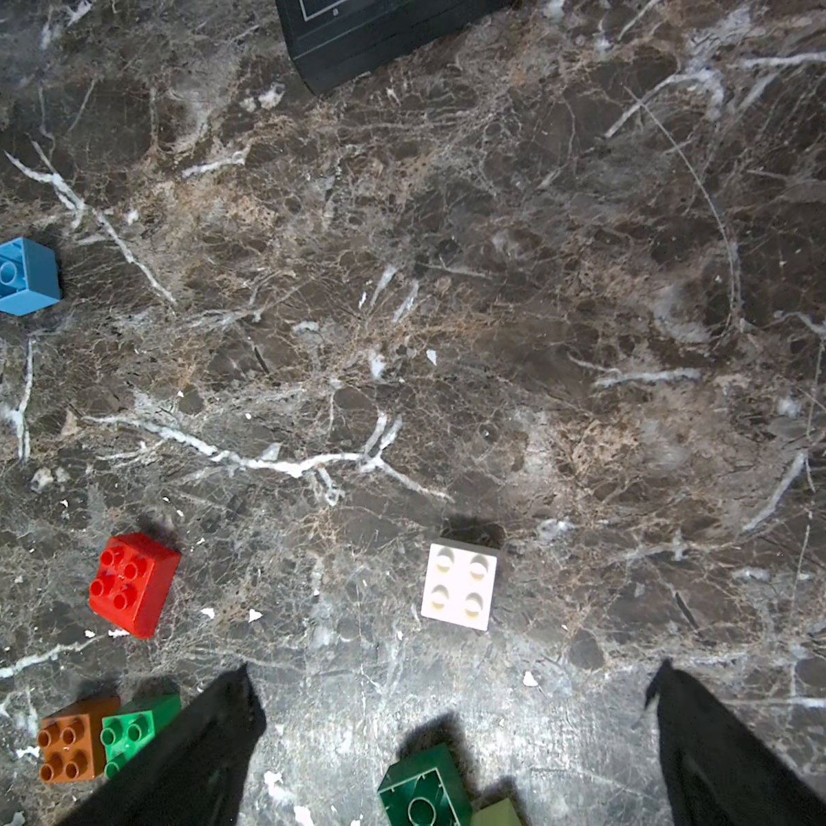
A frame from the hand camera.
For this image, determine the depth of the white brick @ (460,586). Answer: 21.5 cm
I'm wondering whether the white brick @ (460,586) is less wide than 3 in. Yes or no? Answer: Yes
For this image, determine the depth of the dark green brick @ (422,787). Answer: 21.5 cm
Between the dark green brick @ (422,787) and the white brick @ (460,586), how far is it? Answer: 8.9 cm
